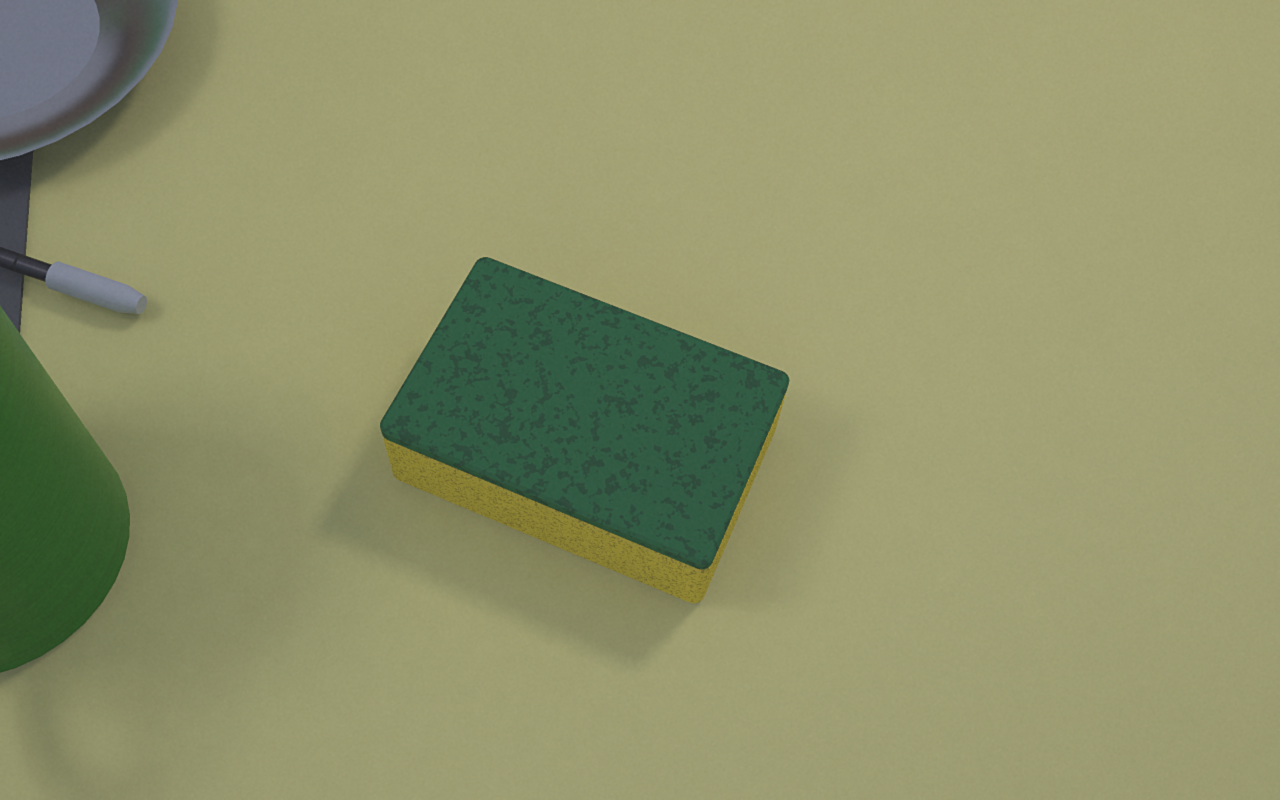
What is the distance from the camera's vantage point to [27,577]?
358 millimetres

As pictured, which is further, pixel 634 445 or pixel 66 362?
pixel 66 362

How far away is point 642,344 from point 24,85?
0.256 metres

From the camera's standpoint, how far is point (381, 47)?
1.674 ft

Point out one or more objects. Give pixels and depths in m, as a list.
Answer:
- sponge (585,427): 0.397 m

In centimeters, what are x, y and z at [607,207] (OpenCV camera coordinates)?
(-1.2, -6.9, 47.9)

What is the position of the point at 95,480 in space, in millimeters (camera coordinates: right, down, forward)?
(-155, 23, 382)

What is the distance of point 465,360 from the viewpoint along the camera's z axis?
406mm

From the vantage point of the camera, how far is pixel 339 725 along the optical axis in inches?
15.23

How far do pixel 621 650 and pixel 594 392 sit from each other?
0.078 metres

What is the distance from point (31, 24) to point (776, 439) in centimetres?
31.9

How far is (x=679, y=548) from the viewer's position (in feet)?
1.245

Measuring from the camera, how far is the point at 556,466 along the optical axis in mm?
390

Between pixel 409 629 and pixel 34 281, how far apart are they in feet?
0.598

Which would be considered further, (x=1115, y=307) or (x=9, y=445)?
(x=1115, y=307)

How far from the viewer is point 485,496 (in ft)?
1.322

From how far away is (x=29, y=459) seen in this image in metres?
0.337

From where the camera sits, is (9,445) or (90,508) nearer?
(9,445)
